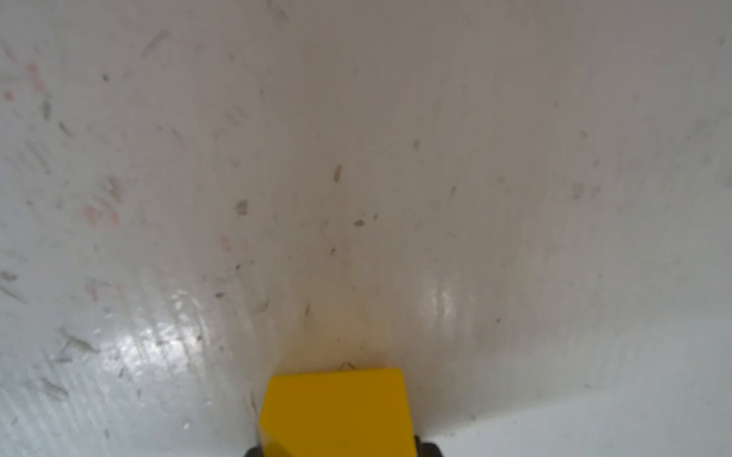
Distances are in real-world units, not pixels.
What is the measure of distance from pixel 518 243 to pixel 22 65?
0.340 ft

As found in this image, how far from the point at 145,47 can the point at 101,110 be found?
0.014 m

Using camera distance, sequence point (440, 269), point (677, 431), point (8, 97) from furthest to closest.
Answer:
point (677, 431) > point (440, 269) > point (8, 97)

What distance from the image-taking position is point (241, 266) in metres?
0.082

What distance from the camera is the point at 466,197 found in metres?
0.087

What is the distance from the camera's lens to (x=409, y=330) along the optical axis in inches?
3.73

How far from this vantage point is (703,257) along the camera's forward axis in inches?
4.13

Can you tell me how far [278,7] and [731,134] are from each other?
0.104 m

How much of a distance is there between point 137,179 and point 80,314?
31 mm

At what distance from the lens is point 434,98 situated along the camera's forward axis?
0.080m

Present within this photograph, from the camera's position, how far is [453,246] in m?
0.090

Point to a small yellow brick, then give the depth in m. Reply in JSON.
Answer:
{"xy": [339, 435], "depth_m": 0.075}

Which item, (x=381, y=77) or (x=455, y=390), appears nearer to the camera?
(x=381, y=77)

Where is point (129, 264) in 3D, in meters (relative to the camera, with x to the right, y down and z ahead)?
(-0.049, 0.007, 0.076)

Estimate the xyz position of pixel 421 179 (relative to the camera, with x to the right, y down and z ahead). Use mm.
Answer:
(12, -10, 84)

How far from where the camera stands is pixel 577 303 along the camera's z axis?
102 millimetres

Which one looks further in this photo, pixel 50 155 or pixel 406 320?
pixel 406 320

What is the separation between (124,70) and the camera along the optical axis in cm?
6.7
